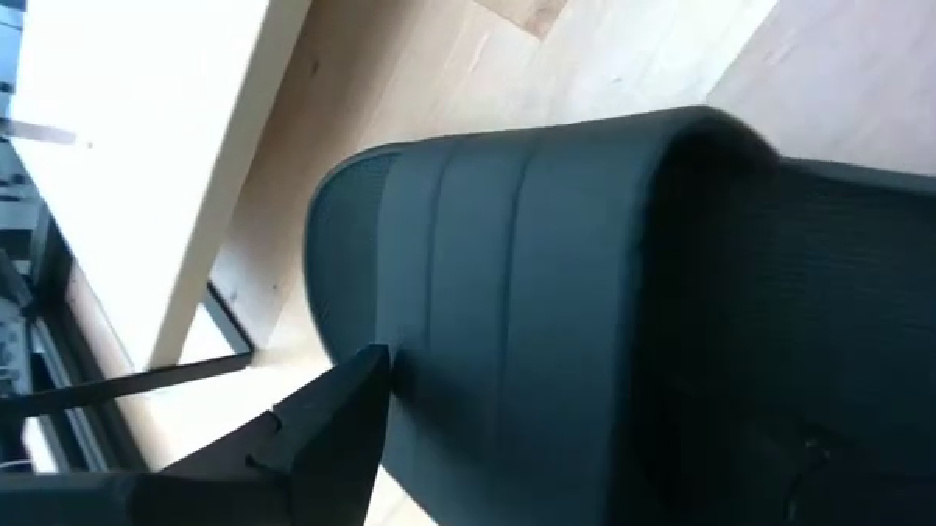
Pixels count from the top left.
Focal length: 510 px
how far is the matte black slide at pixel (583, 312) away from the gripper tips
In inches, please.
Something like 1.5 inches.
